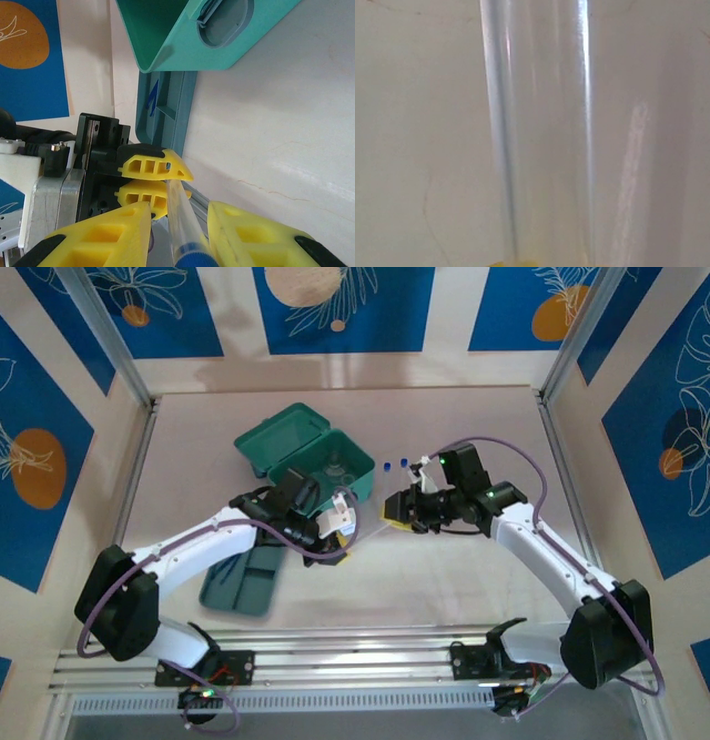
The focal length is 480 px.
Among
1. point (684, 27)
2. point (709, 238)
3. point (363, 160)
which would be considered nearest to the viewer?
point (363, 160)

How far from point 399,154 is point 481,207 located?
0.141ft

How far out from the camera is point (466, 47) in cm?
23.3

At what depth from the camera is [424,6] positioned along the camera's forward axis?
0.233 m

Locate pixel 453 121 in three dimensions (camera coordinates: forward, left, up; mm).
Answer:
(223, 36, 6)

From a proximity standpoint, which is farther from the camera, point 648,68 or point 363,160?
point 648,68

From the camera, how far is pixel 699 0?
27.2 centimetres

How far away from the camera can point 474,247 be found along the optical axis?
8.31 inches

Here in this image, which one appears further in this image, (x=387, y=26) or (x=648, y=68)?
(x=648, y=68)

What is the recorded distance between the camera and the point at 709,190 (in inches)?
9.58

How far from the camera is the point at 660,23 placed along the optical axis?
262 millimetres

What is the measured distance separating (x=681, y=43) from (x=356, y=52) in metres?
0.167

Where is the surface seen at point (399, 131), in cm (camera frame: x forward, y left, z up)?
(21.6, 5.9, 0.1)

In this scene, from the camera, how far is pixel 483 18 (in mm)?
234

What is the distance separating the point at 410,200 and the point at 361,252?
2.8 cm

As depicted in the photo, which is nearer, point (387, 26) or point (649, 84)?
point (387, 26)

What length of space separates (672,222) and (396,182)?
5.15 inches

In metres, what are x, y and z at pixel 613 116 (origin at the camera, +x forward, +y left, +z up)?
(0.241, -0.041, 0.009)

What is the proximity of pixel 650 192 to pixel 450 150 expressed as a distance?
98 mm

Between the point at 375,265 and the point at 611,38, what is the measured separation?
15.7 centimetres

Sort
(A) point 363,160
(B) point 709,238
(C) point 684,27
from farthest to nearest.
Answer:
(C) point 684,27 → (B) point 709,238 → (A) point 363,160

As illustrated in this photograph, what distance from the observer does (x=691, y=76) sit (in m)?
0.258

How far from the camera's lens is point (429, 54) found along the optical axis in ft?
0.748
